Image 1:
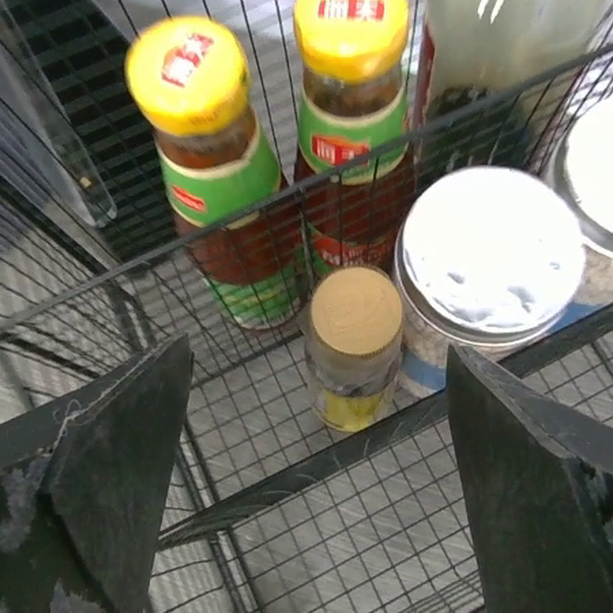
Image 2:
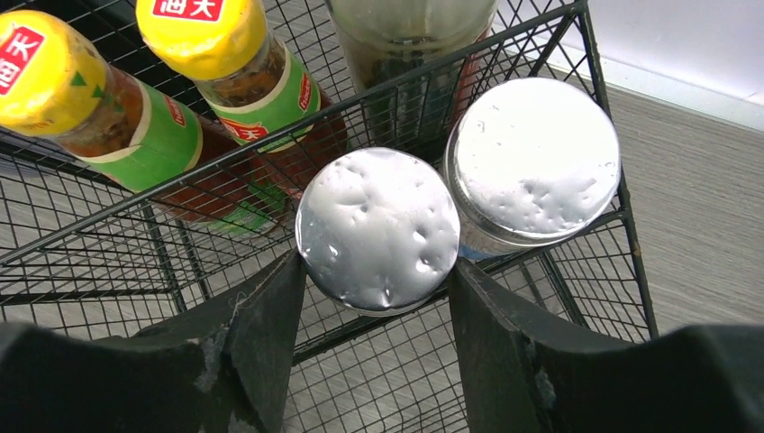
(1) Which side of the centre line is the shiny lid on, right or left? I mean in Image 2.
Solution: left
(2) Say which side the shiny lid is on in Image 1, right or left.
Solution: right
